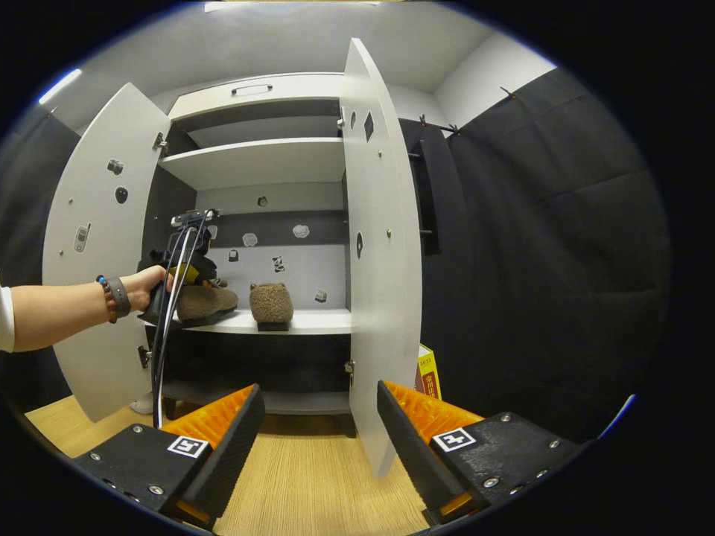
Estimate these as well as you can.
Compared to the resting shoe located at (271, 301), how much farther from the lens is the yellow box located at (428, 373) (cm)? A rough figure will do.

12

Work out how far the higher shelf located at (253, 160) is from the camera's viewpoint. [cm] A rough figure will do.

52

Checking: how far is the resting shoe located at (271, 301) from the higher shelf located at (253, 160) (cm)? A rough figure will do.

43

